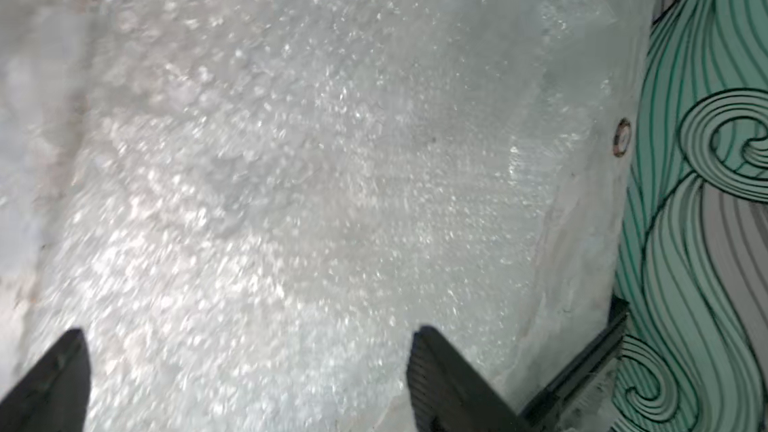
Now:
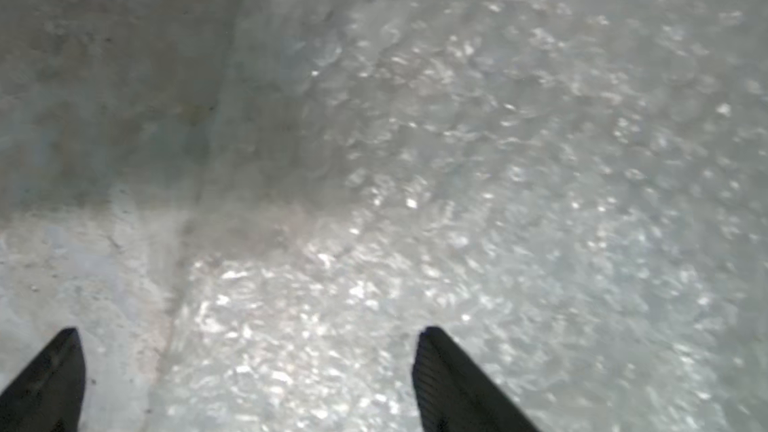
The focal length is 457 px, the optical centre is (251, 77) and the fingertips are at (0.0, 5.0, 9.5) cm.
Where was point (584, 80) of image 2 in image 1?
out of view
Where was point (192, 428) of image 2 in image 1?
[81, 253]
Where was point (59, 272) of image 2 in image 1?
out of view
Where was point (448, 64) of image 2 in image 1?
out of view
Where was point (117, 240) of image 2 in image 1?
[13, 106]
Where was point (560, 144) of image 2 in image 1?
[309, 32]
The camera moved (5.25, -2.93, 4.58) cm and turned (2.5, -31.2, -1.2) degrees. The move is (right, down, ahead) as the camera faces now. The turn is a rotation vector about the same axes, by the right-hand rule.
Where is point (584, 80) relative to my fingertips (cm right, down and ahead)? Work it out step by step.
In image 1: out of view, so can't triangulate
Depth ≈ 13.5 cm
Right of the camera = (x - centre x) × depth / focal length = (584 - 251) × 13.5 / 457 = 9.8 cm
Down from the camera = (y - centre y) × depth / focal length = (80 - 77) × 13.5 / 457 = 0.1 cm
Offset = (right, down, depth) - fingertips = (9.8, 0.1, 13.5) - (0.0, 5.0, 9.5) = (9.8, -4.9, 4.0) cm
Between the fingers? no
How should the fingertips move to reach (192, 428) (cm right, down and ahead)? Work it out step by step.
In image 1: (81, 253)
Lens distortion: small
Without the rotation = (81, 253) rotated by (-2.5, 31.2, 1.2) degrees = (334, 267)
Parallax in y = 267 - 428 = -161 px
Pixels from centre = 267 - 77 = 190 px
Depth = (focal length × move down - pixels from centre × move ahead) / parallax = (457 × (-2.93) - 190 × 4.58) / (-161) = (-1339.01 - 870.2) / (-161) = -2209.21 / (-161) = 13.7 cm
Right of the camera ≈ -1.8 cm
Down from the camera ≈ 9.8 cm
Offset = (right, down, depth) - fingertips = (-1.8, 9.8, 13.7) - (0.0, 5.0, 9.5) = (-1.8, 4.8, 4.2) cm
Between the fingers? no
